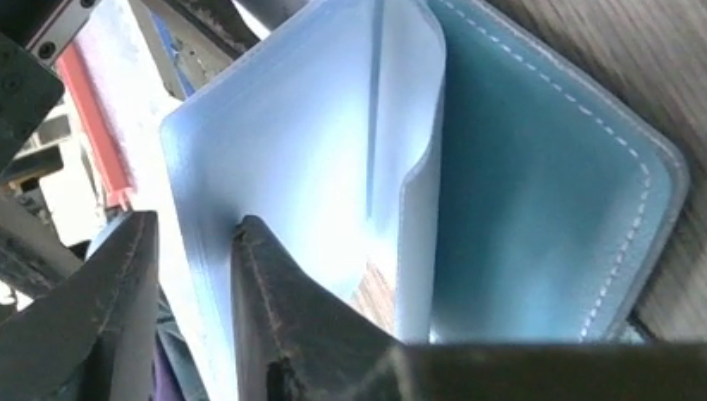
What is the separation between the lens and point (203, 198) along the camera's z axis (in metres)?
0.133

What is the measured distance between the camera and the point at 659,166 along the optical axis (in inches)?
4.37

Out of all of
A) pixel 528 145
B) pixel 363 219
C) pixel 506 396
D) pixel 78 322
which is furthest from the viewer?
pixel 363 219

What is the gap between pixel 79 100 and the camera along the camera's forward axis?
758 millimetres

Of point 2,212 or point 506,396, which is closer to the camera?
point 506,396

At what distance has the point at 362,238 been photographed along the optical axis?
199 millimetres

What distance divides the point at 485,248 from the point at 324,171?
0.120 ft

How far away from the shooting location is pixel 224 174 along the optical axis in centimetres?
13.5

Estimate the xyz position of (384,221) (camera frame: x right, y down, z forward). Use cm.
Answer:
(0.7, 0.5, 19.2)

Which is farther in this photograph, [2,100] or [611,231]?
[2,100]

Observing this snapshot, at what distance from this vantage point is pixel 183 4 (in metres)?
0.161

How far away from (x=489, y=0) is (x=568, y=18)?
1.9cm

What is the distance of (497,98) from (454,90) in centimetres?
1.2

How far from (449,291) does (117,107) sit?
534mm

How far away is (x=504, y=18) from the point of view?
5.14 inches

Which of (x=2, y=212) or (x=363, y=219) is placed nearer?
(x=2, y=212)

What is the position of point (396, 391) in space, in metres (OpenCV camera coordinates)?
(0.002, 0.009, 0.037)

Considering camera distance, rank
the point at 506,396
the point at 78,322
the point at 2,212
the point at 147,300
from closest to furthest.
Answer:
the point at 506,396
the point at 78,322
the point at 147,300
the point at 2,212

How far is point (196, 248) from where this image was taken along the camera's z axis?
136 mm

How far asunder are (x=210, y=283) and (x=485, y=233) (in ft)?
0.182

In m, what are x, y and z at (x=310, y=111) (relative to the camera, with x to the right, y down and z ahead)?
(-0.009, -0.018, 0.149)

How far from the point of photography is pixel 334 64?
14.8 centimetres
